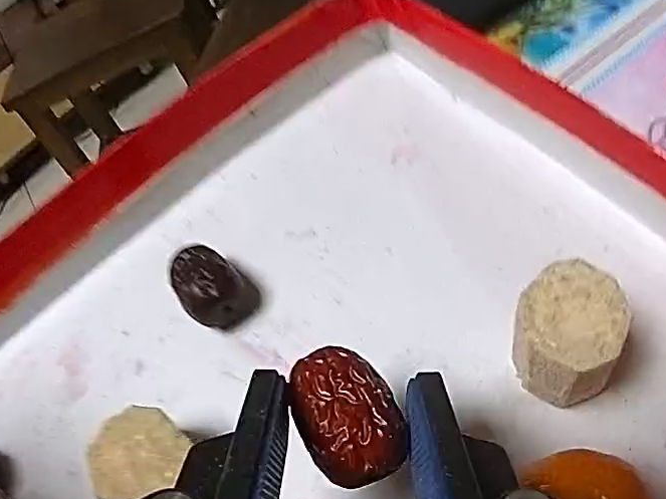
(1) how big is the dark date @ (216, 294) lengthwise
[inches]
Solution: 1
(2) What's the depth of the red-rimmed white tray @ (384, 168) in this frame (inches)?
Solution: 8
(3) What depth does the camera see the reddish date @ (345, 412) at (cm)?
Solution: 11
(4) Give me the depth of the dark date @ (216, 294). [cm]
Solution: 17
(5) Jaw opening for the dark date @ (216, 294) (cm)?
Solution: 2
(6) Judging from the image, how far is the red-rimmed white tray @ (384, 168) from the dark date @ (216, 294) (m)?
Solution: 0.07
